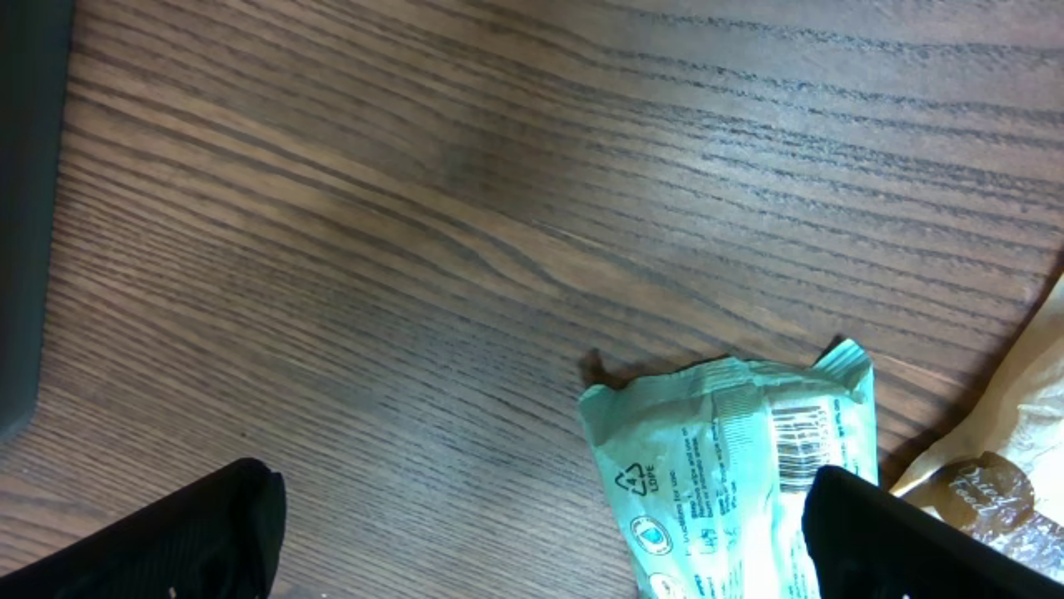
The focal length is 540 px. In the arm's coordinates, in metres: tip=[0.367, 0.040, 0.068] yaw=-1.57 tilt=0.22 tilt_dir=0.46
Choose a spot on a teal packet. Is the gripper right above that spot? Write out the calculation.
Teal packet: pixel (715, 438)
Spot straight below the gripper: (553, 349)
Gap right in the image ≈ 0.045 m
Gap up in the image ≈ -0.016 m
Image right, in the arm's axes = (cos(yaw), sin(yaw)) = (cos(-1.57), sin(-1.57)) = (0.001, -1.000)
Image up, in the arm's axes = (-sin(yaw), cos(yaw)) = (1.000, 0.001)
Move = gap right × image right + gap up × image up = 0.045 × (0.001, -1.000) + (-0.016) × (1.000, 0.001) = (-0.016, -0.045) m
New position = tip + move = (0.367, 0.040) + (-0.016, -0.045) = (0.351, -0.005) m
Length of the move = √((-0.016)² + (-0.045)²) = 0.048 m
Lined up (within 0.02 m)? 0.048 ≥ 0.02, so no
